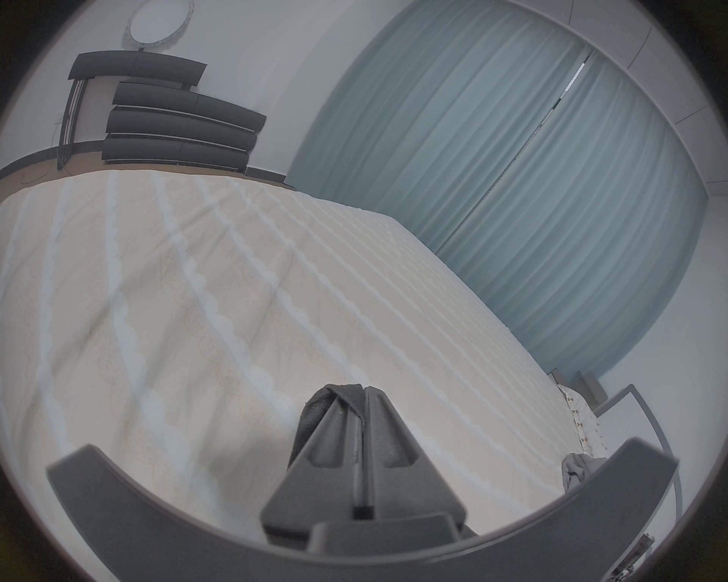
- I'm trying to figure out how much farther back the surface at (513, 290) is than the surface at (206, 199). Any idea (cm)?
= 87
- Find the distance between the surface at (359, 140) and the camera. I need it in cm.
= 135
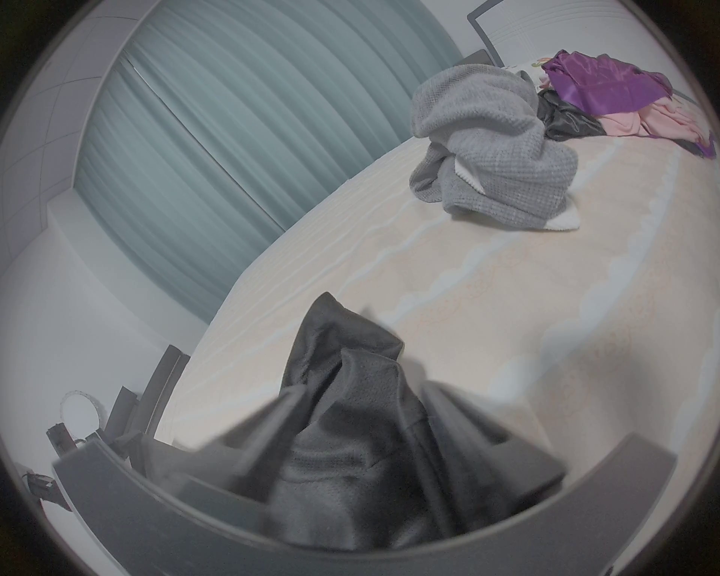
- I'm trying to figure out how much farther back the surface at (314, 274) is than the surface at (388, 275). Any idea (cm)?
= 11
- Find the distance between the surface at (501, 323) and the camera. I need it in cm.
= 9
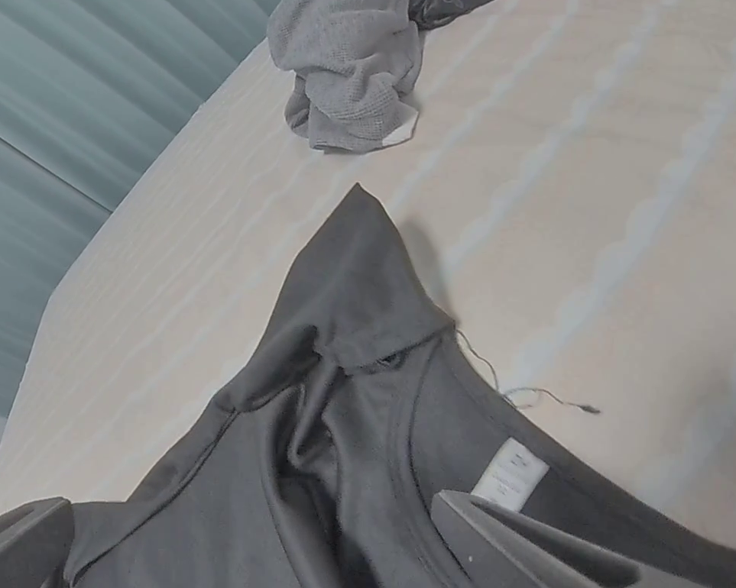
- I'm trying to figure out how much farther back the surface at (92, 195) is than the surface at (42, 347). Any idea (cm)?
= 47
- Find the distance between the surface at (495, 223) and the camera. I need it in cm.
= 24
